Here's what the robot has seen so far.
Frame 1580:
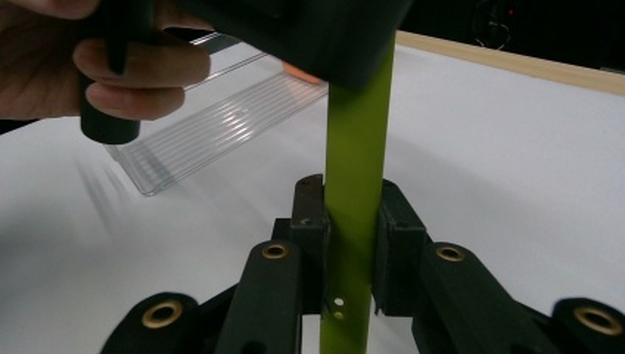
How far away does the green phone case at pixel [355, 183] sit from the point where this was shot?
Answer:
8.2cm, roughly.
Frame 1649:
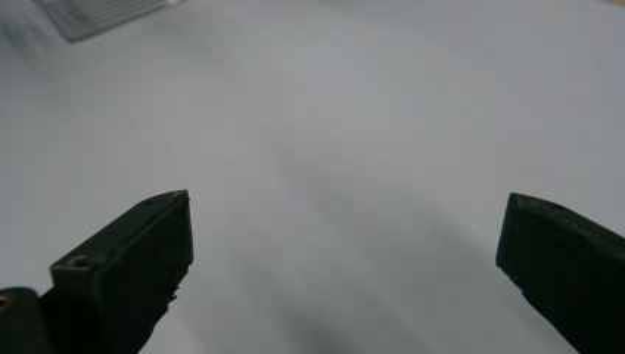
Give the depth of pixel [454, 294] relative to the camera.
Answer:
13.7cm from the camera.
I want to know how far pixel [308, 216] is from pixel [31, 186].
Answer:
I get 16.2cm.
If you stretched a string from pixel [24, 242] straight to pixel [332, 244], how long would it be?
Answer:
About 15.5cm, straight-line.
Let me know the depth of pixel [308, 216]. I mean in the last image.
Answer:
It's 16.4cm away.
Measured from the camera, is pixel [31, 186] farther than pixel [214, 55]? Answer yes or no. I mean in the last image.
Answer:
No
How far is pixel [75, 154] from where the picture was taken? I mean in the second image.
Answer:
Around 19.7cm.
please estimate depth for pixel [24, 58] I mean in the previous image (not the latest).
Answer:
13.9cm or so.
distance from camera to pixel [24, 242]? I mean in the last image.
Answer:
Estimated at 16.1cm.
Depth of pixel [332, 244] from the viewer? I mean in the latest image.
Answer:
Somewhere near 15.4cm.
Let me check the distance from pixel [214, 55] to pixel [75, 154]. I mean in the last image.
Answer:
It's about 12.3cm.
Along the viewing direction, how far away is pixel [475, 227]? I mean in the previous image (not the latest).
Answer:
It's about 20.9cm away.
